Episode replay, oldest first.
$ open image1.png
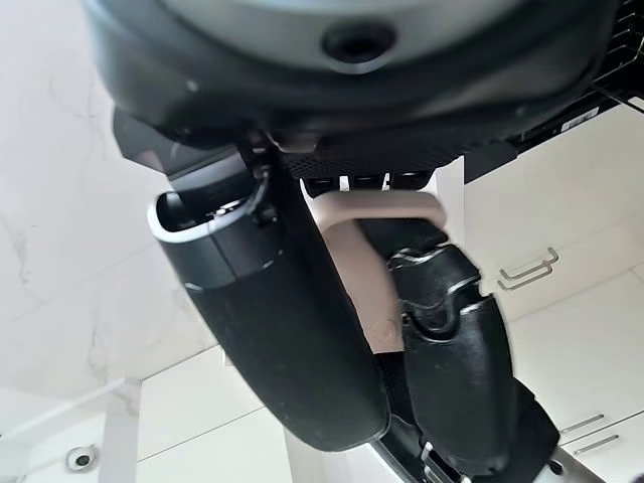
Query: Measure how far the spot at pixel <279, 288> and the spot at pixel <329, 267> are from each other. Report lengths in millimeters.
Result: ~16 millimetres
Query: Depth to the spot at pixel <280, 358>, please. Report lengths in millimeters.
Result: ~71 millimetres
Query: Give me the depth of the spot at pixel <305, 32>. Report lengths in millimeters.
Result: ~40 millimetres
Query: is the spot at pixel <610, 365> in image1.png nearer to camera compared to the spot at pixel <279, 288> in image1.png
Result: nope
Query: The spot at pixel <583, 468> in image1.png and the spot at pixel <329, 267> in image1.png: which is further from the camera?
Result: the spot at pixel <583, 468> in image1.png
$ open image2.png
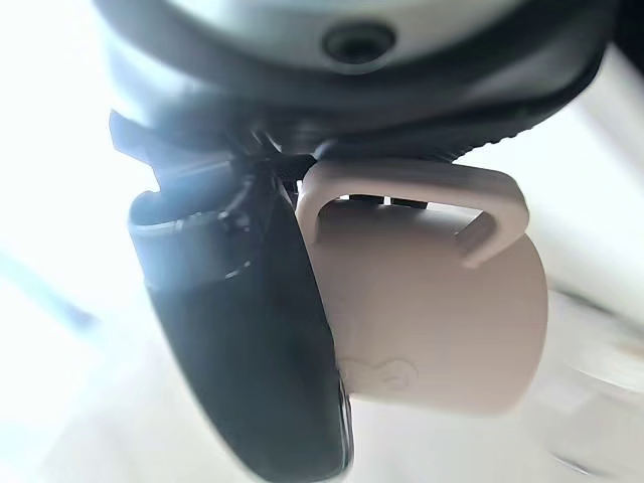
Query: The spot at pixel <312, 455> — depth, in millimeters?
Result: ~71 millimetres
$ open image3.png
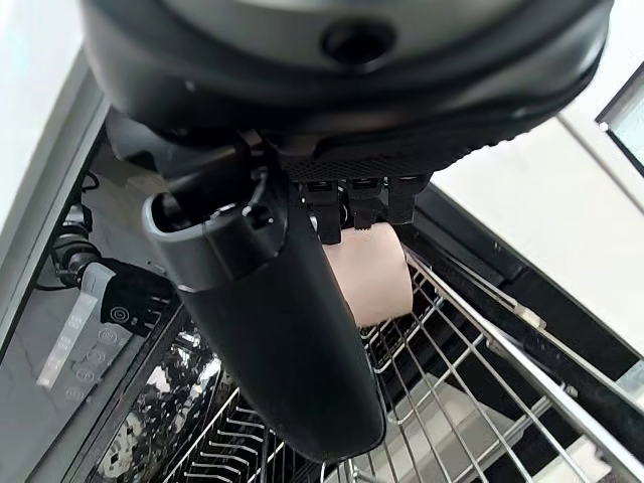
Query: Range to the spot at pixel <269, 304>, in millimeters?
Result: ~64 millimetres
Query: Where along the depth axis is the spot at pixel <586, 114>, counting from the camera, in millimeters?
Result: ~223 millimetres
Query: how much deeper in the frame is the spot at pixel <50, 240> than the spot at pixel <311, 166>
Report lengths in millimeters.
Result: ~128 millimetres
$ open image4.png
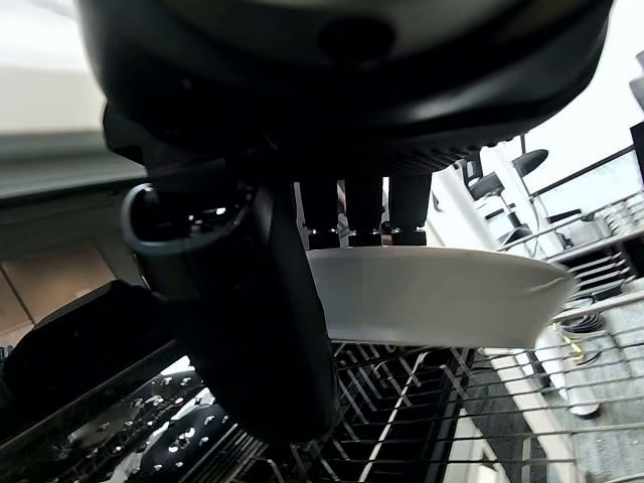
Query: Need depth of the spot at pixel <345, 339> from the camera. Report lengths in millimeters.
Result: ~122 millimetres
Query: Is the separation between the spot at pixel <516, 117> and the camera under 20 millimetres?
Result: nope
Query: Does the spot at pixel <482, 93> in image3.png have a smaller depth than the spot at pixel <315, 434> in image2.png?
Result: yep
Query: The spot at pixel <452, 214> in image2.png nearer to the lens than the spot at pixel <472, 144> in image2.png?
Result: nope
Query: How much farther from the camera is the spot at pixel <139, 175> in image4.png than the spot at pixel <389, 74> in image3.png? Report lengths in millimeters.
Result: 235 millimetres
